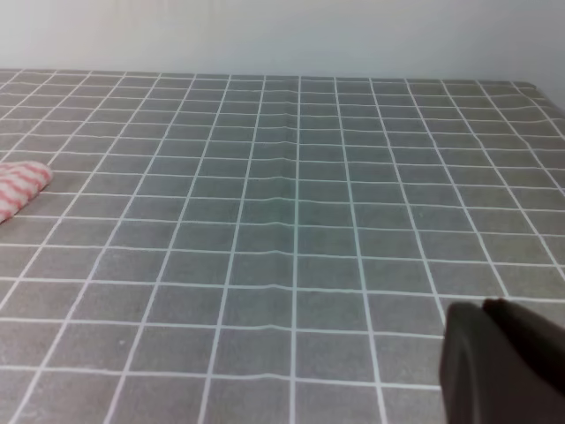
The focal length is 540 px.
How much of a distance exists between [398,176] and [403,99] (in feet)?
0.671

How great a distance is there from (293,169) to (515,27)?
15.35 inches

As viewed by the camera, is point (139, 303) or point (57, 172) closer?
point (139, 303)

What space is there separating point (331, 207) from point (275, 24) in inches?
13.65

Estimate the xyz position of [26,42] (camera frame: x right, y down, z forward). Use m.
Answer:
(-0.331, -0.247, 0.725)

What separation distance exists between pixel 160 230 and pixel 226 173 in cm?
10.4

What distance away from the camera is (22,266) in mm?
378

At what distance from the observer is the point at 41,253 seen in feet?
1.284

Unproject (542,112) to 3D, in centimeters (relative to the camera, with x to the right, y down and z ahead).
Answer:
(31.4, -13.3, 63.2)

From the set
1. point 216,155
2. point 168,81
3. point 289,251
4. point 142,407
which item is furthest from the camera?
point 168,81

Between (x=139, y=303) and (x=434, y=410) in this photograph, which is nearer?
(x=434, y=410)

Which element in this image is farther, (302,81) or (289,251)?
(302,81)

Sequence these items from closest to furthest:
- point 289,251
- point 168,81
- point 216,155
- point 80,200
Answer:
1. point 289,251
2. point 80,200
3. point 216,155
4. point 168,81

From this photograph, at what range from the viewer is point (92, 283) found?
364 mm

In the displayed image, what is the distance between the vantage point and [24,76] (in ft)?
2.334

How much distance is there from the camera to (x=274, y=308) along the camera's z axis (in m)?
0.344

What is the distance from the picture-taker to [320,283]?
0.365 metres

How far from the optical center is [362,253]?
1.294 feet

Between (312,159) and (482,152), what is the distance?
17.2 centimetres

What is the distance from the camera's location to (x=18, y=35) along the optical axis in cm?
72.0

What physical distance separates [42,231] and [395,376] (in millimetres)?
281

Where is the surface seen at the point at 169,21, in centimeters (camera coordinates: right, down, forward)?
(-13.4, -26.5, 69.8)

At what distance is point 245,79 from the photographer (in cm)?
71.8
